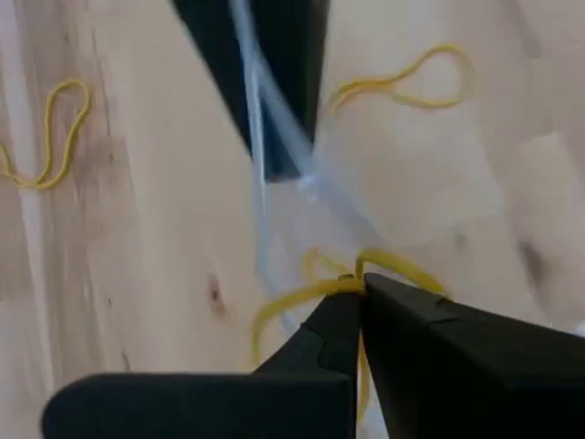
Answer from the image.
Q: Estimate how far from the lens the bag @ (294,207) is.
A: around 9.7 inches
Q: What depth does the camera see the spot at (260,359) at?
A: around 9.5 inches
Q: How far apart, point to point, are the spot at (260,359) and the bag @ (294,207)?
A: around 3.7 inches
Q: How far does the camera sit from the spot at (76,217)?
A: around 11.1 inches
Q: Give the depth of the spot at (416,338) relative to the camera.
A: around 2.6 inches
